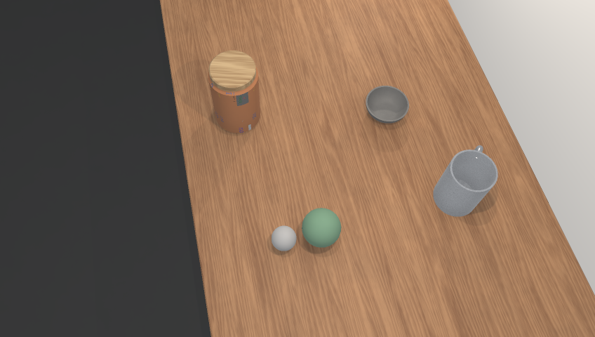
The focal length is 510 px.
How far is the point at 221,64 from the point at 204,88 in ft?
0.546

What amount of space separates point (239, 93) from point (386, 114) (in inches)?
12.24

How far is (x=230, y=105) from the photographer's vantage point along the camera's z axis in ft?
2.956

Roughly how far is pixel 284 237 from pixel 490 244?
366 mm

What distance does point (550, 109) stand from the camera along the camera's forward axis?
4.044 feet

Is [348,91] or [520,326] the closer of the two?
[520,326]

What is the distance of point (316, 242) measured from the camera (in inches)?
33.32

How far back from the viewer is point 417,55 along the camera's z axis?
109.2 centimetres

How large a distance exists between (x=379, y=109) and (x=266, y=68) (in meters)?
0.248

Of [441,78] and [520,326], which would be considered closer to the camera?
[520,326]

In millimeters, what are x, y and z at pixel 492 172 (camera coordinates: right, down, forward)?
(328, 6, 860)

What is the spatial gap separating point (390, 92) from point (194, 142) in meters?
0.399

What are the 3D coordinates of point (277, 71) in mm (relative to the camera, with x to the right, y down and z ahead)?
(-41, -201, 1061)

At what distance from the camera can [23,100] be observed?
1906mm

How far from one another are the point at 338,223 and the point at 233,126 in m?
0.277

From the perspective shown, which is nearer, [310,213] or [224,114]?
[310,213]

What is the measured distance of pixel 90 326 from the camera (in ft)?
5.057

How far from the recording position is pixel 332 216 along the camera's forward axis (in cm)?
84.9

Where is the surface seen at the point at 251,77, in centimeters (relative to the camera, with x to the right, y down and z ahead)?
(-7.8, -15.4, 87.0)

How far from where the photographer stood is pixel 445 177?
87.3 centimetres

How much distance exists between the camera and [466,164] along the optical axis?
2.970 ft
